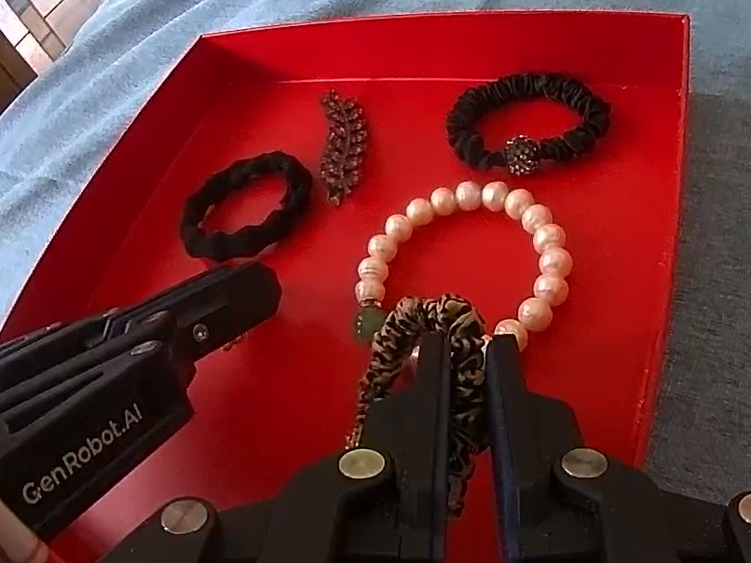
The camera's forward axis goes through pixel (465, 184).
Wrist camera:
Input: Please state where the beaded black scrunchie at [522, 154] is relative to the camera as three numbers (x, y, z) in mm, using axes x right, y down, z forward.
Output: 22, -16, 192
